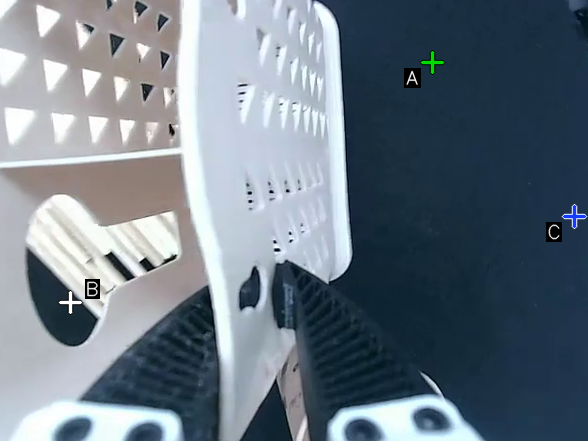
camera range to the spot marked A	26.7 cm
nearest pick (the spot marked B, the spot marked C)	the spot marked B
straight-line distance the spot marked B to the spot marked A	24.7 cm
